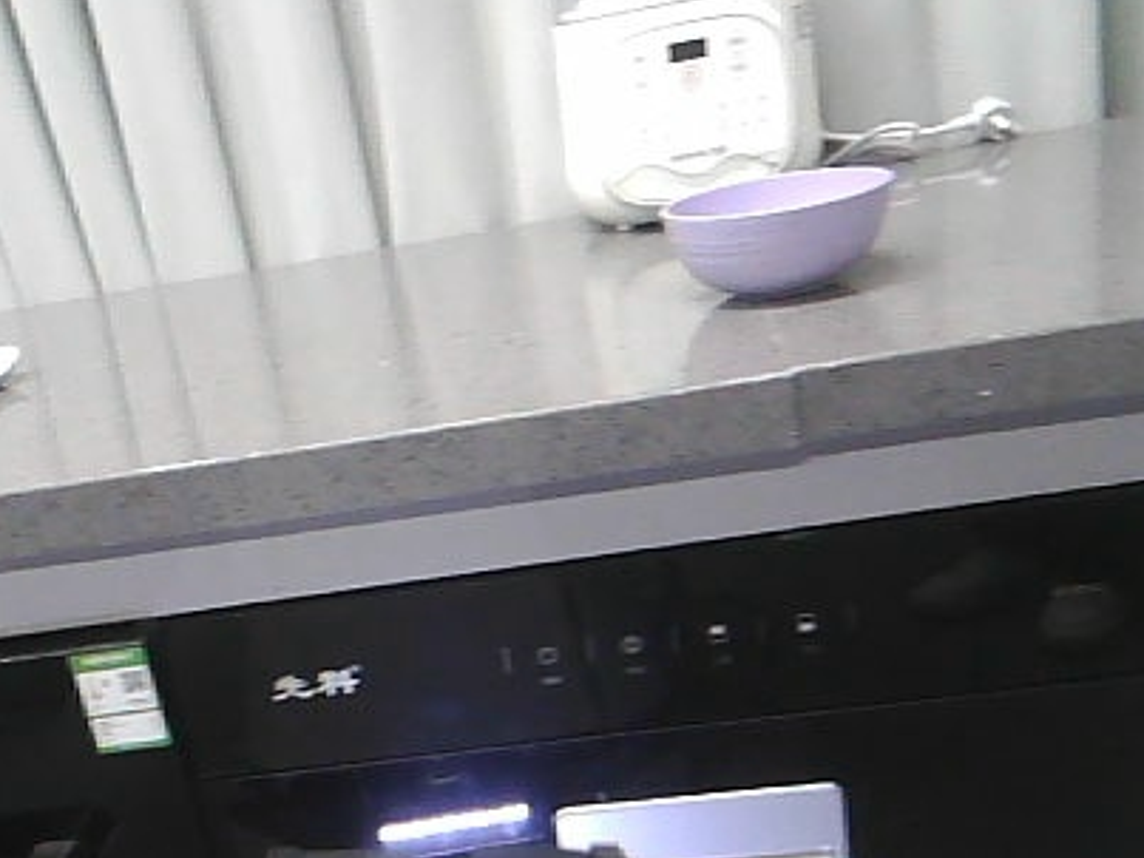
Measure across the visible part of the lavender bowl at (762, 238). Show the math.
Actual span ≈ 11.7 cm
Opposite edges: (678, 255), (884, 214)
Apparent span = √((884 − 678)² + (255 − 214)²) = 210 px
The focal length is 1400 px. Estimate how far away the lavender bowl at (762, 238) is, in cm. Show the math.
Depth = focal length × actual span ÷ apparent span = 1400 × 11.7 ÷ 210 = 78.0 cm
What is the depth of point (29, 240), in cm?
137.3
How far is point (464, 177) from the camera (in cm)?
130.6
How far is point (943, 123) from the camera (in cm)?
124.1
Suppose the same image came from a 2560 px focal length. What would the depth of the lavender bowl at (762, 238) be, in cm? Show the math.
Depth = focal length × actual span ÷ apparent span = 2560 × 11.7 ÷ 210 = 142.6 cm
